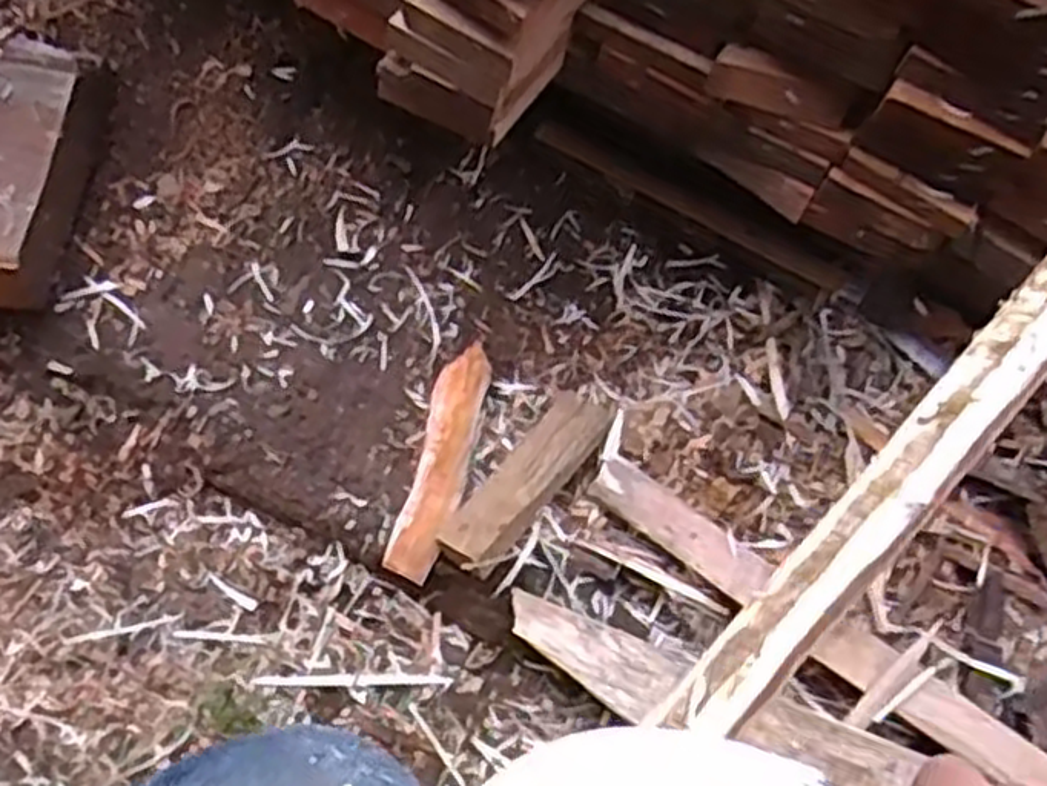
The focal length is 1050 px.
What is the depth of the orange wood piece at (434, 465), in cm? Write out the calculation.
Opposite edges: (476, 340), (406, 579)
Actual size: about 25.8 cm
Apparent size = sqrt((476 - 406)^2 + (579 - 340)^2) = 249 px
Depth = focal length * actual size / apparent size = 1050 * 25.8 / 249 = 108.8 cm
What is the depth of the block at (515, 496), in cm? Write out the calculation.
Opposite edges: (593, 402), (455, 563)
Actual size: about 21.6 cm
Apparent size = sqrt((593 - 455)^2 + (563 - 402)^2) = 212 px
Depth = focal length * actual size / apparent size = 1050 * 21.6 / 212 = 107.0 cm
